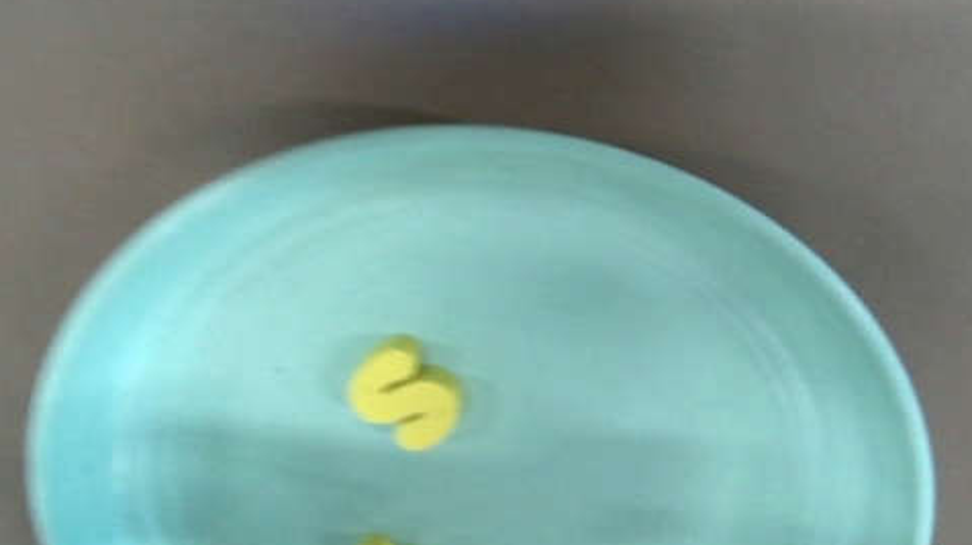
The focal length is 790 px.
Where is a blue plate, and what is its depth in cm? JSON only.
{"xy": [683, 464], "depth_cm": 18.8}
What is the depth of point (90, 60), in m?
0.15
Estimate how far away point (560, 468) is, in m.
0.19
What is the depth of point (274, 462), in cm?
19.1
